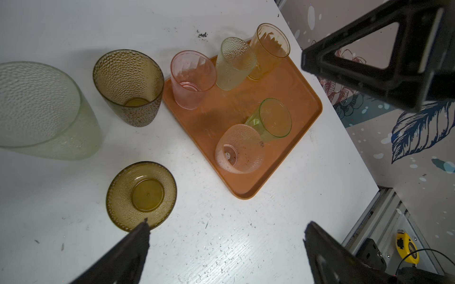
- With pixel x growing to the right, is the amber tumbler located at <128, 78>'s x-coordinate smaller or larger than the gripper's in the camera image?
- smaller
- If this image were split down the middle into two tiles, which tile would hold the amber tumbler located at <128, 78>, left or right?
- left
